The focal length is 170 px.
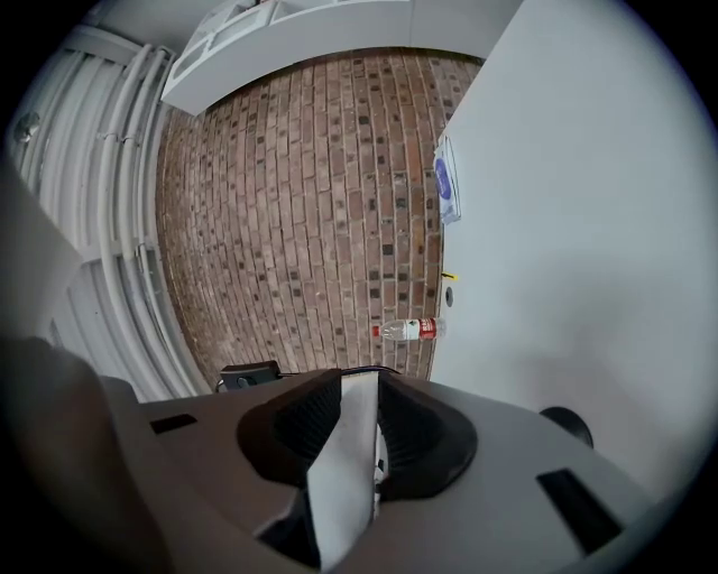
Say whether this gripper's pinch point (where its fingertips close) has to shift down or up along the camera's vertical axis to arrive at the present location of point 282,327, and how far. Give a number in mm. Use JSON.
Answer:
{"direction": "down", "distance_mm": 145}

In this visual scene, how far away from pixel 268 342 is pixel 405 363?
726mm

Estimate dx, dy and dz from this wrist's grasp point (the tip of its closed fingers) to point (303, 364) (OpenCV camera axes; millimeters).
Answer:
(-302, 363, 744)

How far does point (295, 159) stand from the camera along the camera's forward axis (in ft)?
1.861

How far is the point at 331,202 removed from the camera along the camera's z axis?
607mm

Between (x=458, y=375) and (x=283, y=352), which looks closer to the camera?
(x=458, y=375)

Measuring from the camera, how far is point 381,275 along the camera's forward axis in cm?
66.7

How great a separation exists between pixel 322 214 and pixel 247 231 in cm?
37.5

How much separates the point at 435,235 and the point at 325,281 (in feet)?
1.560

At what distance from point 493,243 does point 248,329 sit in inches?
42.30

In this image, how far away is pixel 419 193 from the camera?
562 millimetres

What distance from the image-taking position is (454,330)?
422 mm

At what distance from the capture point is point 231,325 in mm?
842

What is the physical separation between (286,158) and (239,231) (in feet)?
1.285

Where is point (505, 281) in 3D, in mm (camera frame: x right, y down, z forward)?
(229, -10, 220)

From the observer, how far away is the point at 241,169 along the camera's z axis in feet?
1.942

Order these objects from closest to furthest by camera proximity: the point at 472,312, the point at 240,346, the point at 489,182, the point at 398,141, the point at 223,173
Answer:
the point at 489,182 → the point at 472,312 → the point at 398,141 → the point at 223,173 → the point at 240,346

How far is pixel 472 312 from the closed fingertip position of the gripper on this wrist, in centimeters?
33.4

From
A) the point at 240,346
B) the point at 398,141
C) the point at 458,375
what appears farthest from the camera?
the point at 240,346

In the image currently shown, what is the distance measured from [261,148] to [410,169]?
0.643 meters

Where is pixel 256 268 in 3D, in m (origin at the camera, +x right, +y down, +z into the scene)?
(-0.487, -0.094, 0.720)

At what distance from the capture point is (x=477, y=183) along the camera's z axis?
0.844ft

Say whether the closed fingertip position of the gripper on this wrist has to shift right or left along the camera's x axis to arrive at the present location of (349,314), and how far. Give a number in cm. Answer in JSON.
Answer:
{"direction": "left", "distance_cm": 4.1}

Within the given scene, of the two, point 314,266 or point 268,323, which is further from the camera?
point 268,323

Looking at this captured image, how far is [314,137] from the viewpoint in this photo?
534mm

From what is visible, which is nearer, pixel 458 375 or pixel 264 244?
pixel 458 375

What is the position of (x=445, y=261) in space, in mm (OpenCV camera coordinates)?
(253, -79, 467)
